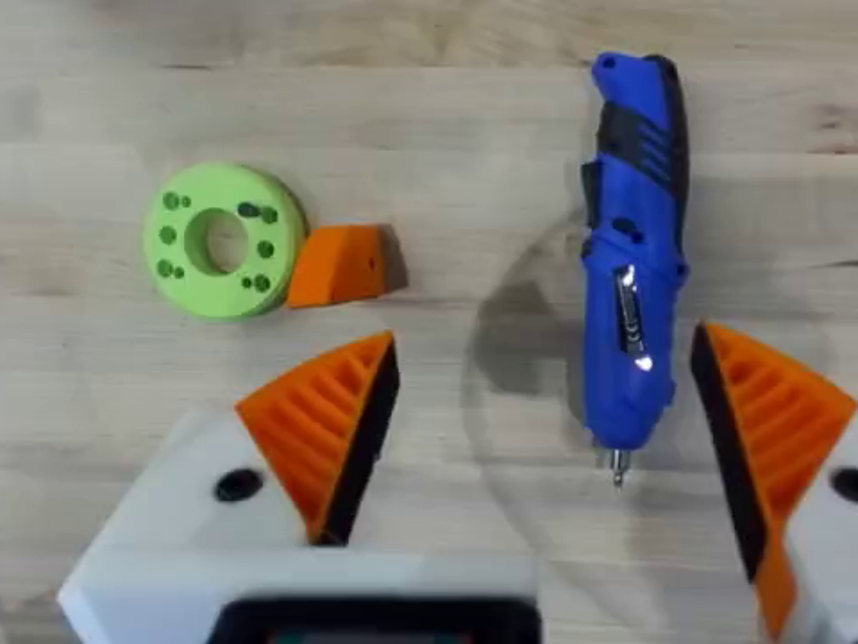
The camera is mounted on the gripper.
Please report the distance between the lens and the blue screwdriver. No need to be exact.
33 cm
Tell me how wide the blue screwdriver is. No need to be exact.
5 cm
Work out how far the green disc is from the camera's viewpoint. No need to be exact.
36 cm
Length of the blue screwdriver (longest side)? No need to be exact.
20 cm
